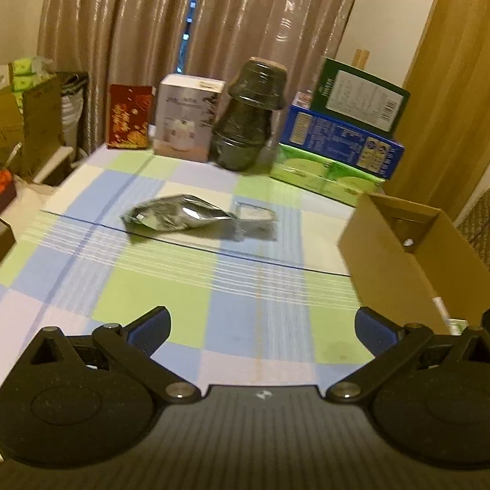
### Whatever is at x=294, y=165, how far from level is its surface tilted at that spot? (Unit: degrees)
88 degrees.

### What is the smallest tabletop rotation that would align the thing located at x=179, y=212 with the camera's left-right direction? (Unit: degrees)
15 degrees.

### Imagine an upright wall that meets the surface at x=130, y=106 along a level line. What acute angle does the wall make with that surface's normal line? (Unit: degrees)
86 degrees.

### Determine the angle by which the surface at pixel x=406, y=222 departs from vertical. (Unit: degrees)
0 degrees.

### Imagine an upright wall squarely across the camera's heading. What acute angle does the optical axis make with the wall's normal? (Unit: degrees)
42 degrees.

